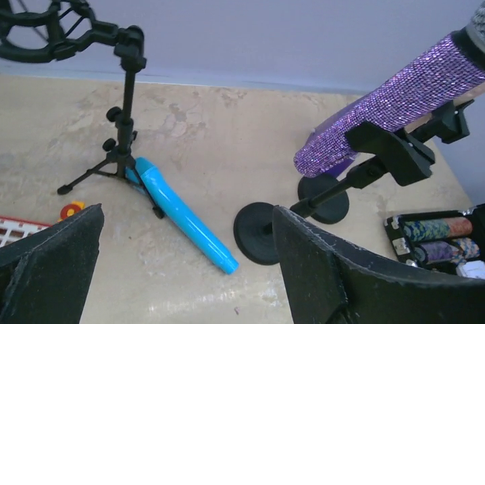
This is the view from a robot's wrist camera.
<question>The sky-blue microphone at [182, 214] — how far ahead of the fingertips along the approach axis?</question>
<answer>6.4 in or so.</answer>
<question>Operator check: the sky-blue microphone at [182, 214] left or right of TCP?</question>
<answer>That's left.</answer>
